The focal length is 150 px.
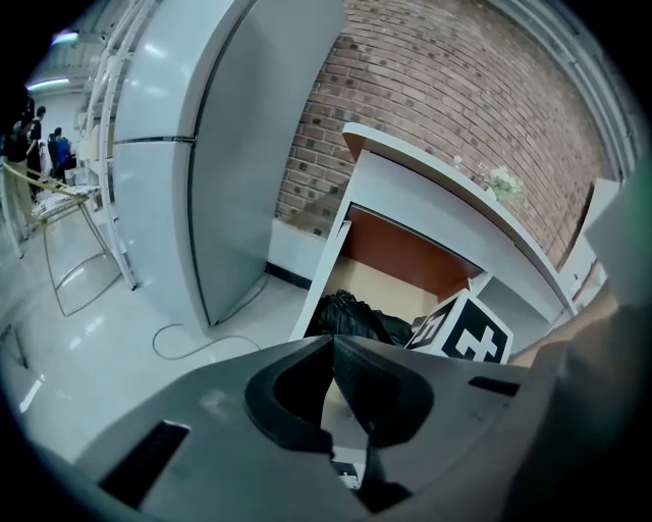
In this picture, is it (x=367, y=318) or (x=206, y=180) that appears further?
(x=206, y=180)

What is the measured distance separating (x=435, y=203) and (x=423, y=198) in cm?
2.1

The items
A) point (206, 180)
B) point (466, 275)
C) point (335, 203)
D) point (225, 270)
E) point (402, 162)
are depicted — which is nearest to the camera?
point (402, 162)

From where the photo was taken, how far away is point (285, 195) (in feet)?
2.53

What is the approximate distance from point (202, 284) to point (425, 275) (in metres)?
0.63

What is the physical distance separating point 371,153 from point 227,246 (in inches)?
20.55

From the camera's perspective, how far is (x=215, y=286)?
486mm

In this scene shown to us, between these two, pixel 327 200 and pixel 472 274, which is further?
pixel 327 200

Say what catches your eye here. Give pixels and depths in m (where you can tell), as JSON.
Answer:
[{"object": "umbrella", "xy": [350, 314], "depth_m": 0.202}, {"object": "tall grey cabinet", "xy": [205, 154], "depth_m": 0.248}, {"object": "brick wall", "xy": [458, 102]}]

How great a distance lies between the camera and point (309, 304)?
181 mm

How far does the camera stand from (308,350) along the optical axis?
7.6 centimetres

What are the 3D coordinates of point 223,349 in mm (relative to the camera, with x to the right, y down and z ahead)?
(-439, 369, 517)

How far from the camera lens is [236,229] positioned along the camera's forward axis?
50.4 centimetres

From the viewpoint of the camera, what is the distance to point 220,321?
1.926 ft

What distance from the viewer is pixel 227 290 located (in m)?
0.58

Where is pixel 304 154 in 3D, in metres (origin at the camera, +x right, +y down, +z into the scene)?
(-0.121, -0.518, 0.660)

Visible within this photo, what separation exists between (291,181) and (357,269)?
25.01 inches

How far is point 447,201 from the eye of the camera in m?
0.19
